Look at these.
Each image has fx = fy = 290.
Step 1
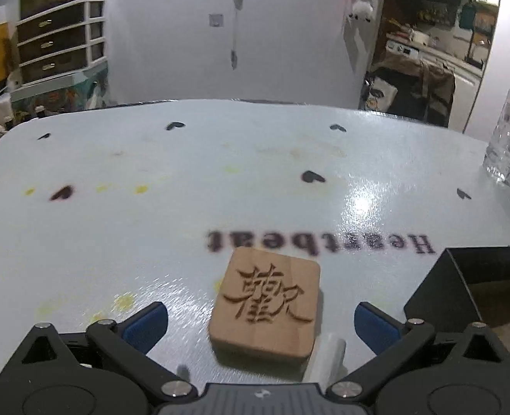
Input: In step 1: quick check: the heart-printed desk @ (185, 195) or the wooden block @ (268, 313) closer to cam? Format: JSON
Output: {"result": "wooden block"}
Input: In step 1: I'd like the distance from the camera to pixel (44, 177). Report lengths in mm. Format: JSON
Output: {"result_mm": 299}
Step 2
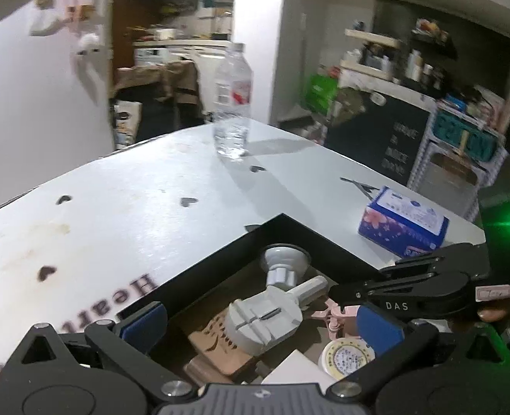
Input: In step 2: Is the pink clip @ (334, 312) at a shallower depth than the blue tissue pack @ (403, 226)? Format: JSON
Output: {"result": true}
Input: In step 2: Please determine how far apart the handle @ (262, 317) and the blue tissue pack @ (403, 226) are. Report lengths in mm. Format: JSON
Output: {"result_mm": 225}
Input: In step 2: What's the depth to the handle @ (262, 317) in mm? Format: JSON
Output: {"result_mm": 224}
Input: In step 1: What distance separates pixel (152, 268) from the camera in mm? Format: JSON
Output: {"result_mm": 208}
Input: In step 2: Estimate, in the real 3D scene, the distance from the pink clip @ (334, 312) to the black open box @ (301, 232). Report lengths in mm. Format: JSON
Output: {"result_mm": 87}
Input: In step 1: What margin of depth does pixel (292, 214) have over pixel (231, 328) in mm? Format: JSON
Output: {"result_mm": 111}
